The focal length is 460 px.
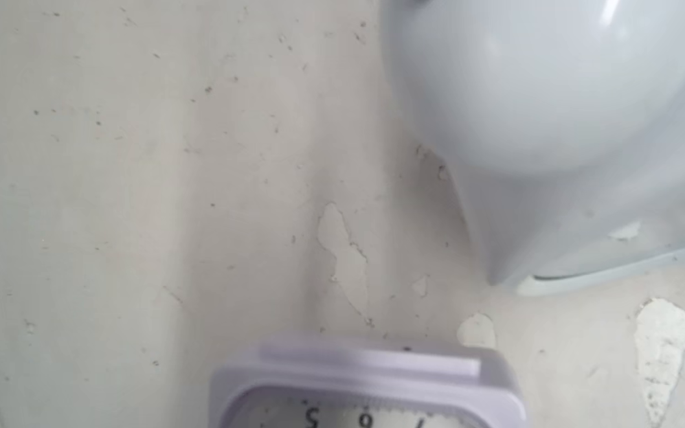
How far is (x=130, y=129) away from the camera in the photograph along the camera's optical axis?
18.2 centimetres

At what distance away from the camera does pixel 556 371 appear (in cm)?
12.3

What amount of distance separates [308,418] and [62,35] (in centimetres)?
18.5

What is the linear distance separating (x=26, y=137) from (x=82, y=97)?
0.031m

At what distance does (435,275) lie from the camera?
0.448ft

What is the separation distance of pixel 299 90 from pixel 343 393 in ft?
0.343

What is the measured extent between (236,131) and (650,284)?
135 millimetres

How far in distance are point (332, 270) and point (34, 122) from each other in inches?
5.57

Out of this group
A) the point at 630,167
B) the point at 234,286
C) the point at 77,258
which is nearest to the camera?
the point at 630,167

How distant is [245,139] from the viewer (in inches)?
6.48

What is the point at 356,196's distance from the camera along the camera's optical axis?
148mm

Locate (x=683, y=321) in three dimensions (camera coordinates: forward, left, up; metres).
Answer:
(0.114, -0.089, -0.026)

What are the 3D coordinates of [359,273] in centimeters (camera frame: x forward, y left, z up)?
(14.5, -0.6, -1.8)

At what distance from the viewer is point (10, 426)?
18.6 cm

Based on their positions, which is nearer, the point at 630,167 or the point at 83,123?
the point at 630,167

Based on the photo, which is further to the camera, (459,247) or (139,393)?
(139,393)

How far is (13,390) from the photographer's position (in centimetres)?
18.7

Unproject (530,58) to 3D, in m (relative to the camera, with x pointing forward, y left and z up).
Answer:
(0.041, -0.017, 0.013)

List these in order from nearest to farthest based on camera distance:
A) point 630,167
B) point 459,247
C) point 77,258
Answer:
1. point 630,167
2. point 459,247
3. point 77,258

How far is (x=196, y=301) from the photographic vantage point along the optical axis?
0.164 m

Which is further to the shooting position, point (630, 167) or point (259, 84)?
point (259, 84)

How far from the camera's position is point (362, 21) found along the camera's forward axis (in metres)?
0.155

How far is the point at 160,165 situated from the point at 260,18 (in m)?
0.061
